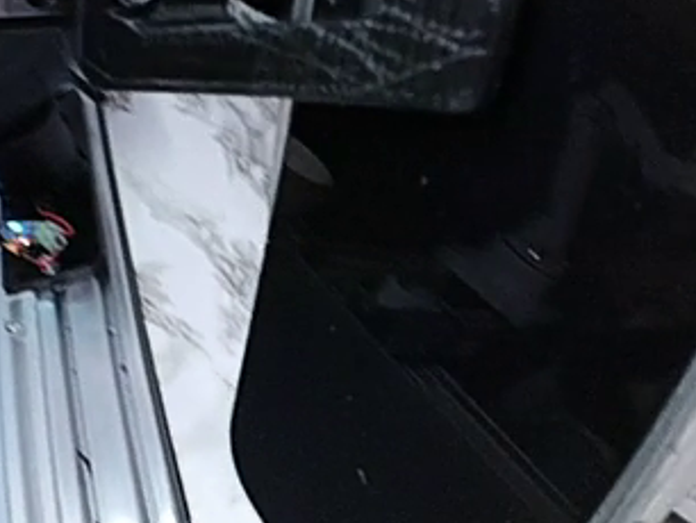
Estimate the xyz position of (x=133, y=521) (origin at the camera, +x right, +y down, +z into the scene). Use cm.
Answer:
(-10.3, 13.1, 36.6)

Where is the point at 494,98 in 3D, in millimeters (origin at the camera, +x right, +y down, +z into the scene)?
(15, -17, 79)

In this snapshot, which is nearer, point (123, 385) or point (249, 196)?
point (123, 385)

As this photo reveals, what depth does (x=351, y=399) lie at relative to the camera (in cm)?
11.0

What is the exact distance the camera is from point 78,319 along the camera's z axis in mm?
449

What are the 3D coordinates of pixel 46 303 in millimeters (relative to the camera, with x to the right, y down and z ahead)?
(-185, 29, 460)

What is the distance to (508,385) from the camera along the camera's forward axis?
8.5 centimetres

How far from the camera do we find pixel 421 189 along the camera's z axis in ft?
0.299

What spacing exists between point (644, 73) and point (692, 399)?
1.16 inches

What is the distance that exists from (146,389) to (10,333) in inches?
4.09

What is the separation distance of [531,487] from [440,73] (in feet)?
0.152

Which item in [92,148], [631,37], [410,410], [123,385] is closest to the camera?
[631,37]

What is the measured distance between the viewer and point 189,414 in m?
0.400

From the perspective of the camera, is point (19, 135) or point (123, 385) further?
point (19, 135)

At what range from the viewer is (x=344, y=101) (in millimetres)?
91

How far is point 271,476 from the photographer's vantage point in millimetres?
134

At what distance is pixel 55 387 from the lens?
42.0cm

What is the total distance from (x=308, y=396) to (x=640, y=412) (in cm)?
5.9

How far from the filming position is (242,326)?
43.4cm

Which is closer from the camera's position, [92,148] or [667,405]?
[667,405]

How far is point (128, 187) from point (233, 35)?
17.25 inches

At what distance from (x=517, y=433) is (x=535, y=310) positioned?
1.5 cm

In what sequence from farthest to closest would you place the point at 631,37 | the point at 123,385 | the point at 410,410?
the point at 123,385
the point at 410,410
the point at 631,37
